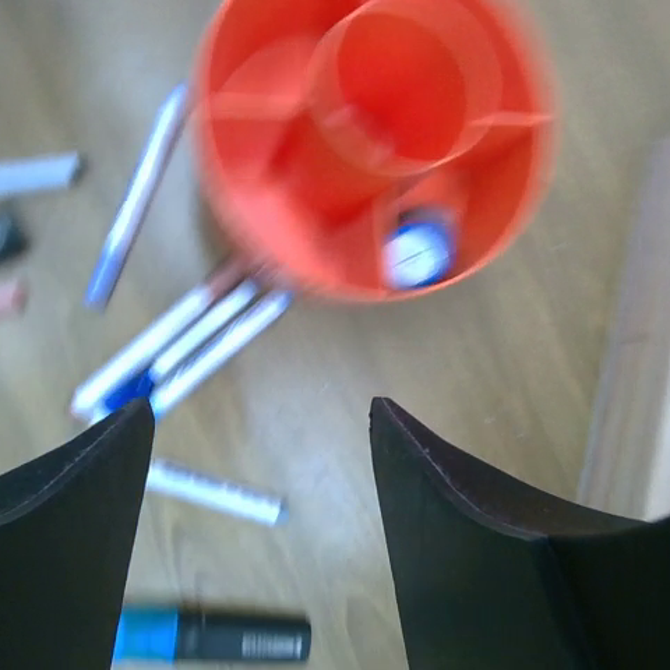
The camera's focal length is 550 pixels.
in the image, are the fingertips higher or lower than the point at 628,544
higher
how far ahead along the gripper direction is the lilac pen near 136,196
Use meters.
0.158
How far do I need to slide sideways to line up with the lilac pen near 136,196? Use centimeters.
left by 6.8
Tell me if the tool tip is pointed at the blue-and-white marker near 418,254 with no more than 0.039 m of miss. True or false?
false
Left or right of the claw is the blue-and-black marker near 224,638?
left
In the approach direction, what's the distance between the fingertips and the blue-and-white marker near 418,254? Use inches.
3.8
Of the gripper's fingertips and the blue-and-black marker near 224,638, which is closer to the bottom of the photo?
the blue-and-black marker near 224,638
